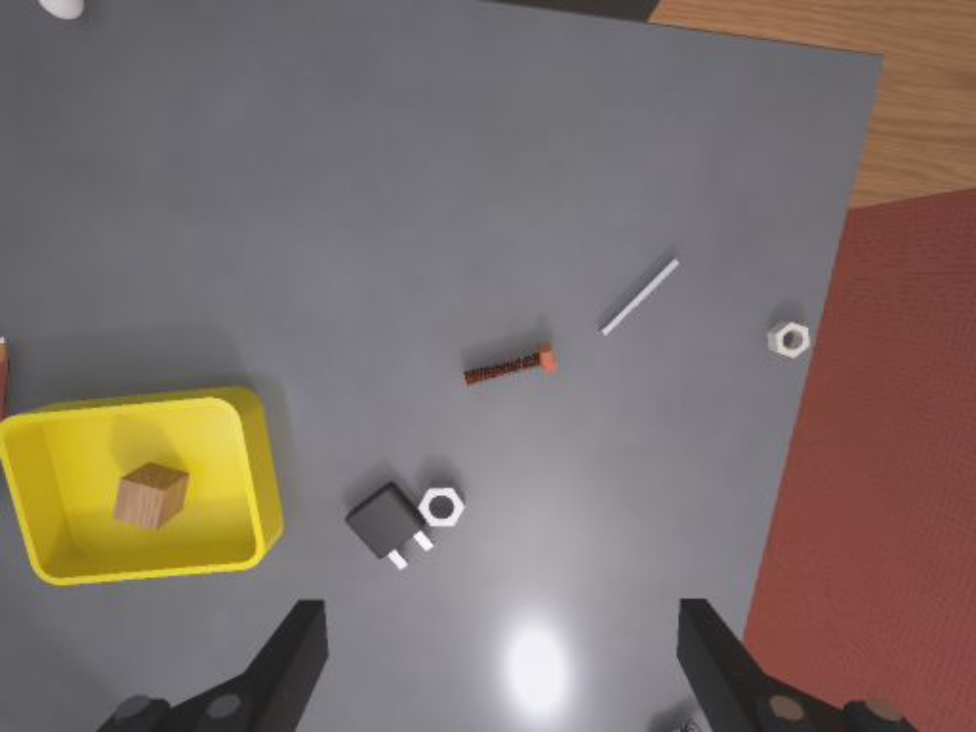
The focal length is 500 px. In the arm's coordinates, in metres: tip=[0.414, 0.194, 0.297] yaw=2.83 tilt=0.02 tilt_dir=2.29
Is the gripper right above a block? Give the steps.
Block: at (151, 496)
Going straight down, the gripper lands at: (492, 397)
Offset right in the image ≈ -0.205 m
Offset up in the image ≈ -0.050 m
Image right, in the arm's axes = (cos(yaw), sin(yaw)) = (cos(2.83), sin(2.83)) = (-0.952, 0.307)
Image up, in the arm's axes = (-sin(yaw), cos(yaw)) = (-0.307, -0.952)
Move = offset right × image right + offset up × image up = -0.205 × (-0.952, 0.307) + (-0.050) × (-0.307, -0.952) = (0.211, -0.015) m
Goal = tip + move = (0.414, 0.194) + (0.211, -0.015) = (0.625, 0.179) m
Distance to move = √(0.211² + (-0.015)²) = 0.212 m
Lined up (within 0.02 m)? 0.212 ≥ 0.02, so no
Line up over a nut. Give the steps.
Nut: at (443, 515)
Going straight down, the gripper lands at: (492, 397)
Offset right in the image ≈ -0.032 m
Offset up in the image ≈ -0.076 m
Image right, in the arm's axes = (cos(yaw), sin(yaw)) = (cos(2.83), sin(2.83)) = (-0.952, 0.307)
Image up, in the arm's axes = (-sin(yaw), cos(yaw)) = (-0.307, -0.952)
Move = offset right × image right + offset up × image up = -0.032 × (-0.952, 0.307) + (-0.076) × (-0.307, -0.952) = (0.054, 0.063) m
Goal = tip + move = (0.414, 0.194) + (0.054, 0.063) = (0.468, 0.257) m
Distance to move = √(0.054² + 0.063²) = 0.083 m
Lined up to begin with (within 0.02 m)? 0.083 ≥ 0.02, so no
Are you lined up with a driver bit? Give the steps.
Driver bit: at (639, 296)
Going straight down, the gripper lands at: (492, 397)
Offset right in the image ≈ 0.090 m
Offset up in the image ≈ 0.064 m
Image right, in the arm's axes = (cos(yaw), sin(yaw)) = (cos(2.83), sin(2.83)) = (-0.952, 0.307)
Image up, in the arm's axes = (-sin(yaw), cos(yaw)) = (-0.307, -0.952)
Move = offset right × image right + offset up × image up = 0.090 × (-0.952, 0.307) + 0.064 × (-0.307, -0.952) = (-0.105, -0.033) m
Goal = tip + move = (0.414, 0.194) + (-0.105, -0.033) = (0.309, 0.161) m
Distance to move = √((-0.105)² + (-0.033)²) = 0.110 m
Lined up (within 0.02 m)? 0.110 ≥ 0.02, so no
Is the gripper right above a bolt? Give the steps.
Bolt: at (513, 365)
Going straight down, the gripper lands at: (492, 397)
Offset right in the image ≈ 0.014 m
Offset up in the image ≈ 0.023 m
Image right, in the arm's axes = (cos(yaw), sin(yaw)) = (cos(2.83), sin(2.83)) = (-0.952, 0.307)
Image up, in the arm's axes = (-sin(yaw), cos(yaw)) = (-0.307, -0.952)
Move = offset right × image right + offset up × image up = 0.014 × (-0.952, 0.307) + 0.023 × (-0.307, -0.952) = (-0.020, -0.018) m
Goal = tip + move = (0.414, 0.194) + (-0.020, -0.018) = (0.394, 0.176) m
Distance to move = √((-0.020)² + (-0.018)²) = 0.027 m
Lined up (within 0.02 m)? 0.027 ≥ 0.02, so no
